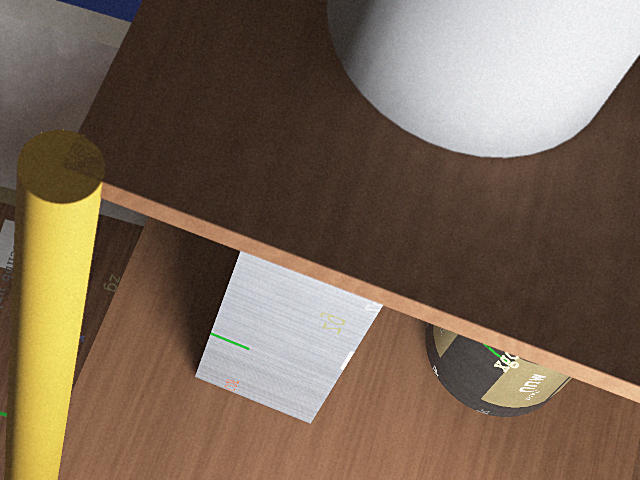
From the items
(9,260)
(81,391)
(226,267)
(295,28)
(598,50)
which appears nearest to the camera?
(598,50)

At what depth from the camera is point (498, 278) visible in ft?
1.158

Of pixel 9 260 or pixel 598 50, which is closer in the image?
pixel 598 50

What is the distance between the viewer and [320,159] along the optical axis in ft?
1.174

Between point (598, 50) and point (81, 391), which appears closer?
point (598, 50)

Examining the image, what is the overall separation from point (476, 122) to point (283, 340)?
0.217 m

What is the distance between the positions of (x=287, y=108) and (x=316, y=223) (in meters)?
0.035

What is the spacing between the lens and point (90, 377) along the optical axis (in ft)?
1.976

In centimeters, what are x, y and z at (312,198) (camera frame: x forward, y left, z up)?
(35.2, 0.2, 1.1)

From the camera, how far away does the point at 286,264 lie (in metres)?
0.348

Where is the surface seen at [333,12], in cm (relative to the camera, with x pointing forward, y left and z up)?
(37.3, -0.4, 6.3)

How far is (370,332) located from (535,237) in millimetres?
287

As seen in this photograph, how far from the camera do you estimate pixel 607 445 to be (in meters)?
0.642

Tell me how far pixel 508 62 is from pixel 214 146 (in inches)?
3.10

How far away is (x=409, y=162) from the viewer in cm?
36.4

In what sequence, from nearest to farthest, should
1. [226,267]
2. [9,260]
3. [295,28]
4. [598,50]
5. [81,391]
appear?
[598,50]
[295,28]
[81,391]
[226,267]
[9,260]

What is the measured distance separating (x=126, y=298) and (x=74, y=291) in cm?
23.9

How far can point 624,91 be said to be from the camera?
39.1cm

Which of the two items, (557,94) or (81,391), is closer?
(557,94)

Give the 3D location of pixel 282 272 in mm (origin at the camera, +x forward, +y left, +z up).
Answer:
(506, 14, -12)

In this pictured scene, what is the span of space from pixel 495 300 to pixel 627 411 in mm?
327

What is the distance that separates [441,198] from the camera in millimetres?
361

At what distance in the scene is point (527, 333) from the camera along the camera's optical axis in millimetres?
347
